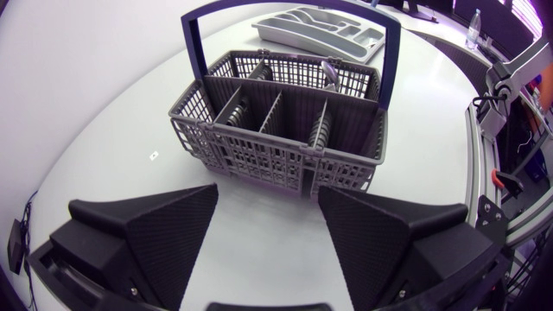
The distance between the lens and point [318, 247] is 20 cm.
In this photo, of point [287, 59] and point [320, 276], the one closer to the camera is point [320, 276].
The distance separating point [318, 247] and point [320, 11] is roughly 75 cm.
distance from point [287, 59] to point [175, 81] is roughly 35 cm
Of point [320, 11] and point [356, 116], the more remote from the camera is point [320, 11].
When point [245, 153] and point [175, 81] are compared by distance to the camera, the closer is point [245, 153].
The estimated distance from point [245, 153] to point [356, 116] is 13 cm.
